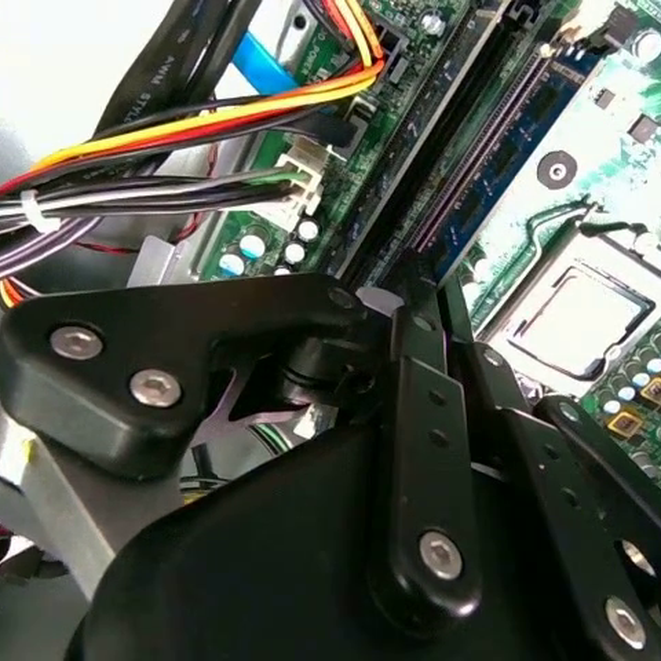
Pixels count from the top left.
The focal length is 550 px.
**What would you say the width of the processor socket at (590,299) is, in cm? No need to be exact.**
I'd put it at 5 centimetres.

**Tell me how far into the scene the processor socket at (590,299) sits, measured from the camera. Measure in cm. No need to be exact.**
Somewhere near 18 centimetres.

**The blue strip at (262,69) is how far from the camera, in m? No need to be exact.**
About 0.11 metres from the camera.

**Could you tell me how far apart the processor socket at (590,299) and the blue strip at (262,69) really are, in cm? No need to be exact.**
12 centimetres or so.

